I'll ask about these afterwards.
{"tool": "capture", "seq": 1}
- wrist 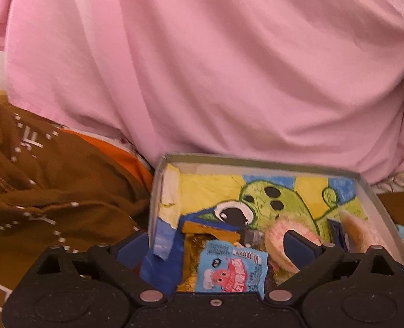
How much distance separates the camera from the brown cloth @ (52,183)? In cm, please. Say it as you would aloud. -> Seventeen centimetres
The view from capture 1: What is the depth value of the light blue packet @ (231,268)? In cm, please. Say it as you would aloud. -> Eighteen centimetres
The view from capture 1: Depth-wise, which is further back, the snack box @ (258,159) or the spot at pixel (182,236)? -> The snack box @ (258,159)
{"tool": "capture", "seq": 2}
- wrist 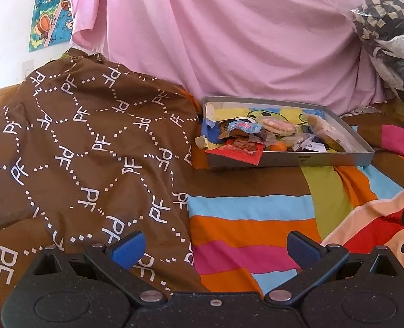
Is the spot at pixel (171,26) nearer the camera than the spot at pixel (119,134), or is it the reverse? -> The spot at pixel (119,134)
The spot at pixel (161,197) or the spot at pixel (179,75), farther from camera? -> The spot at pixel (179,75)
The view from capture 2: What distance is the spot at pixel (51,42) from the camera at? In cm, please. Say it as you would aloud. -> Fifty-two centimetres
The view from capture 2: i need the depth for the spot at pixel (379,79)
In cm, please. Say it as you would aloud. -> Fifty-one centimetres
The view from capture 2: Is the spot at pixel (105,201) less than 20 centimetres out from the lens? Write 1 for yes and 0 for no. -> 0
